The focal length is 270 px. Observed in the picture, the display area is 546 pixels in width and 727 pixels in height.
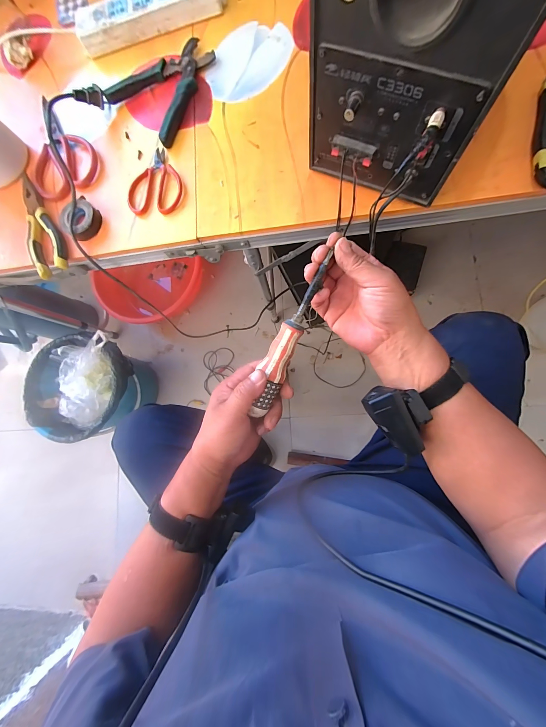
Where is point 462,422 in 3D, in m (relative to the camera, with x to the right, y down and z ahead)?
(0.183, 0.057, 0.261)

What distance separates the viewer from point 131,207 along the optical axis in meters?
0.399

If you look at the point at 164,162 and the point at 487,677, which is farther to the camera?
the point at 164,162

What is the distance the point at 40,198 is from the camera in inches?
16.52

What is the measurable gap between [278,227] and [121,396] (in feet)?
2.057

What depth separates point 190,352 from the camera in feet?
3.108

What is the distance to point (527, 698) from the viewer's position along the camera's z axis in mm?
119

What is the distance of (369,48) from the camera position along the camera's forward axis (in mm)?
223

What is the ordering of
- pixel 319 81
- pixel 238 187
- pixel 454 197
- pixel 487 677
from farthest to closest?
pixel 238 187
pixel 454 197
pixel 319 81
pixel 487 677

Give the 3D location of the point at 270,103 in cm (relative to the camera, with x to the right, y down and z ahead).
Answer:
(-0.4, -37.6, 39.1)

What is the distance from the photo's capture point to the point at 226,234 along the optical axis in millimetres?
380

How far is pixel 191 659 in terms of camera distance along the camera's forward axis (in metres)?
0.180

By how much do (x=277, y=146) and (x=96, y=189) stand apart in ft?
0.924

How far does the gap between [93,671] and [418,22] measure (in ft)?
1.848

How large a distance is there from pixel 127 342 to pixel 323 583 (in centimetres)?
101.5

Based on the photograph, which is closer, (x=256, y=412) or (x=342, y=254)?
(x=342, y=254)

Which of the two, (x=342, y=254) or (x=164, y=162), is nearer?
(x=342, y=254)

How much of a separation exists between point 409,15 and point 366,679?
439mm

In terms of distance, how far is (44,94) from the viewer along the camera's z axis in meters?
0.450

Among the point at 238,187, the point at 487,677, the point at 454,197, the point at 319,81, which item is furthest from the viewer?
the point at 238,187

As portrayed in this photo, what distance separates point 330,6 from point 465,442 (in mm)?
384

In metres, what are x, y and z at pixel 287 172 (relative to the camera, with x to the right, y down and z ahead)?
(0.020, -0.266, 0.375)

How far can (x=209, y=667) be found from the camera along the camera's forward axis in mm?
174
